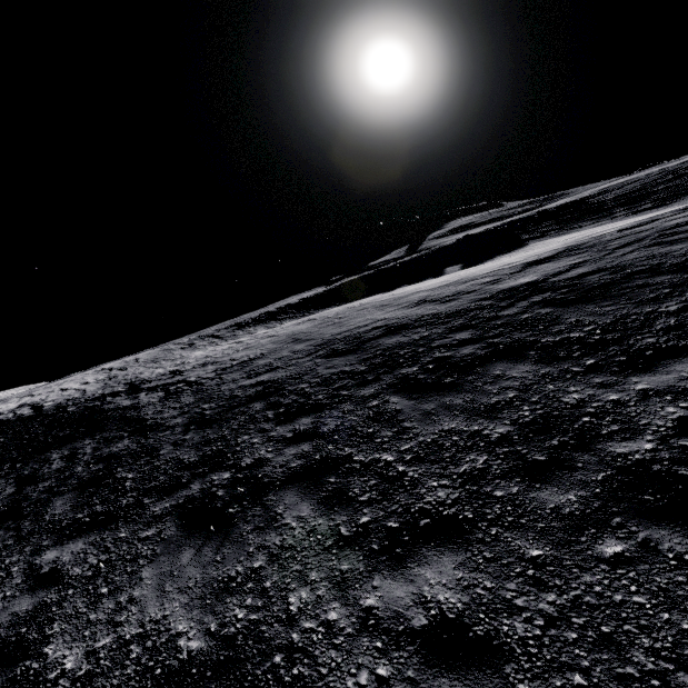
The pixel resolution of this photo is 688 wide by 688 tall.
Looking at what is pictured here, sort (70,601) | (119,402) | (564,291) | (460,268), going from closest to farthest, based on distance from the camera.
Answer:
(70,601)
(564,291)
(119,402)
(460,268)

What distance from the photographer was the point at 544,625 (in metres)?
2.56

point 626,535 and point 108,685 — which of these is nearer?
point 626,535

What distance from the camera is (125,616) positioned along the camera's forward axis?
4028mm

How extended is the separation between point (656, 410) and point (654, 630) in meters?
2.51

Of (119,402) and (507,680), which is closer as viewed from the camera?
(507,680)

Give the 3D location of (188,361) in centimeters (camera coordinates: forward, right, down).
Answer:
(1857, -812, 95)

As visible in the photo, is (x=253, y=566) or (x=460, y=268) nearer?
(x=253, y=566)

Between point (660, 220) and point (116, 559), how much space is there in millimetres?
17497

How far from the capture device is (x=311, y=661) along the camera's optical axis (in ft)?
9.47

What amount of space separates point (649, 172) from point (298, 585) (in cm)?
5284

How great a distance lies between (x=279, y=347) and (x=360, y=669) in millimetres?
12290

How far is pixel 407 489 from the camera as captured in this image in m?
4.30

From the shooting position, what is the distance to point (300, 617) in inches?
129

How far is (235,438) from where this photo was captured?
7393 millimetres

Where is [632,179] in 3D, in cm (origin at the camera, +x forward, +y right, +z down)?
(3748, 3039, -1725)

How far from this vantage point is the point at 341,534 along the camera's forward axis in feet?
13.2

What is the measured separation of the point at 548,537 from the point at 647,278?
6.99 metres

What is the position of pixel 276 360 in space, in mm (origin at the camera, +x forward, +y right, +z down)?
(12317, -2348, 595)

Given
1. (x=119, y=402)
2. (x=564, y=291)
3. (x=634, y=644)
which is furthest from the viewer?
(x=119, y=402)

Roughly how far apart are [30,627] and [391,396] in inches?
231

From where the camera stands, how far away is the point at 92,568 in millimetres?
5032

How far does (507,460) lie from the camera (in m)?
4.13
